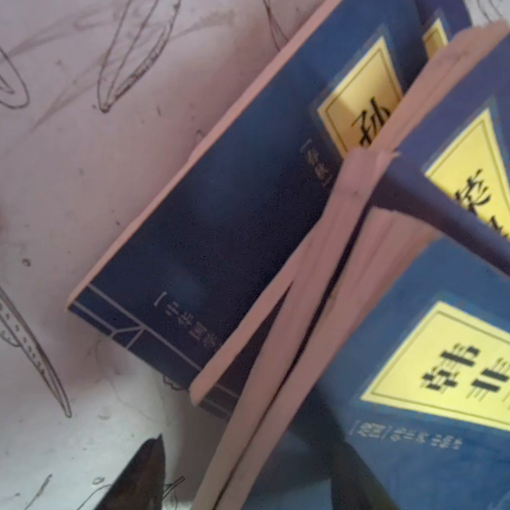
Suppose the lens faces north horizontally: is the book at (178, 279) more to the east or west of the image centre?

West

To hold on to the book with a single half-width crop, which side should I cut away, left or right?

Right

